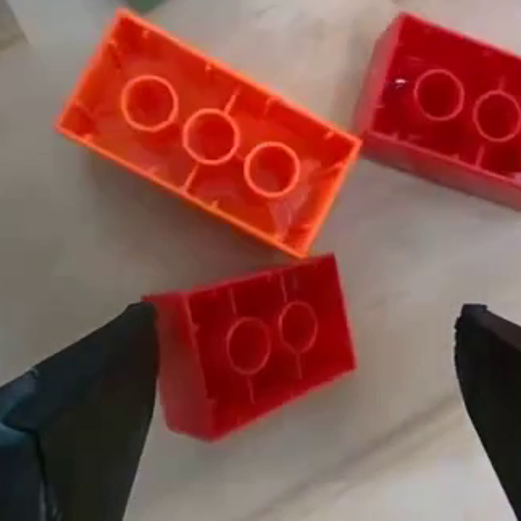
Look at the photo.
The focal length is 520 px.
1. To stop the small red block at (254,336) from being pushed sideways into the longer red block at (491,108), which side of the small red block at (254,336) should a stopper go on, left or right, as the camera sees it?
right
2. A person faces the camera. To push the longer red block at (491,108) toward the small red block at (254,336), which way should they slide it, their left or right?
right
3. In top-left-origin pixel coordinates, is the y of the small red block at (254,336) minus the y of the longer red block at (491,108) positive or negative?
positive
4. If a level laser beam moves downward across the image from its top, which of the orange block at (210,134) or the small red block at (254,336) does it cross first?
the orange block
